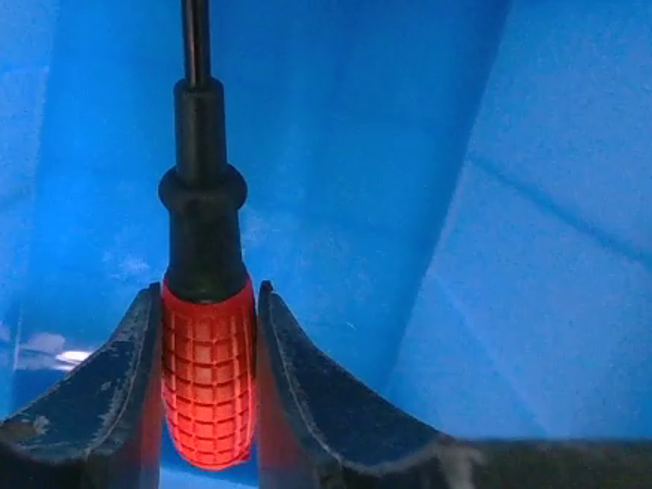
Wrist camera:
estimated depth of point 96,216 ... 19.3 cm
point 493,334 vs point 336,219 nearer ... point 493,334
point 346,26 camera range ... 18.3 cm
